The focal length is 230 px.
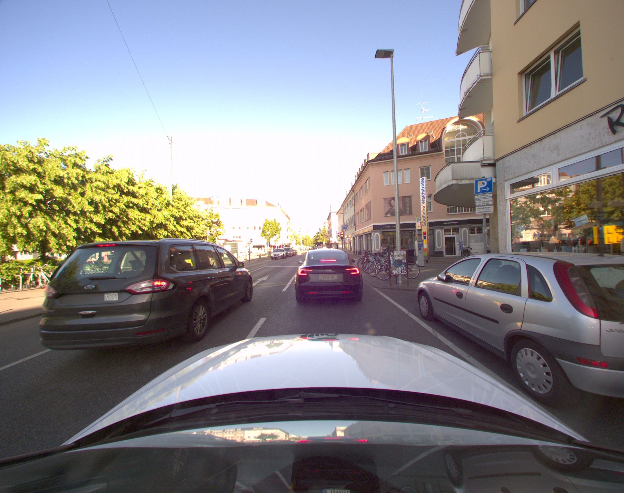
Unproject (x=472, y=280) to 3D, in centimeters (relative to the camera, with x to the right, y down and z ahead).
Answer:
(224, 51, 335)

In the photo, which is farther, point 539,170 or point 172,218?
point 172,218

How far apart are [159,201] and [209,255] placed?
1552cm

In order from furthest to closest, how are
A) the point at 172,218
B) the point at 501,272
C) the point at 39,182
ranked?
1. the point at 172,218
2. the point at 39,182
3. the point at 501,272

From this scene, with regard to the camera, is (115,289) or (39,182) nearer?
(115,289)

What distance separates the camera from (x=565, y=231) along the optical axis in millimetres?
6588

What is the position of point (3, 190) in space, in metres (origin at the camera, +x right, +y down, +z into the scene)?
(-12.98, -2.25, 9.69)

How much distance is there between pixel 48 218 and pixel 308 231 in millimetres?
55264

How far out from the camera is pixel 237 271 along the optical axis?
5.90 meters

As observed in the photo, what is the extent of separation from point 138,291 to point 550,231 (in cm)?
1040

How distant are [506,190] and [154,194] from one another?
19832 mm

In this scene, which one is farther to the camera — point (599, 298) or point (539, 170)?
point (539, 170)

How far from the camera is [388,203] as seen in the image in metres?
26.7

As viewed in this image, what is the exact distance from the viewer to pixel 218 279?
187 inches

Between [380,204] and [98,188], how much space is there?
79.1 feet

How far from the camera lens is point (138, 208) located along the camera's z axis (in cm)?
1578

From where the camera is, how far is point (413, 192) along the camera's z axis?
84.6 feet

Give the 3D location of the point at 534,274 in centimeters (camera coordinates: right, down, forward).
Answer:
(229, 30, 245)

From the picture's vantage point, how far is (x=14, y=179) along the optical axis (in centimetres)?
966

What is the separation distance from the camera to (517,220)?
8120 mm

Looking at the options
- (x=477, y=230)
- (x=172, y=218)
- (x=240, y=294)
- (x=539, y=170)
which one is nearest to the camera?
(x=240, y=294)

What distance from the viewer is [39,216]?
10.0 metres

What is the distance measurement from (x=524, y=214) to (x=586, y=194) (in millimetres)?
7841
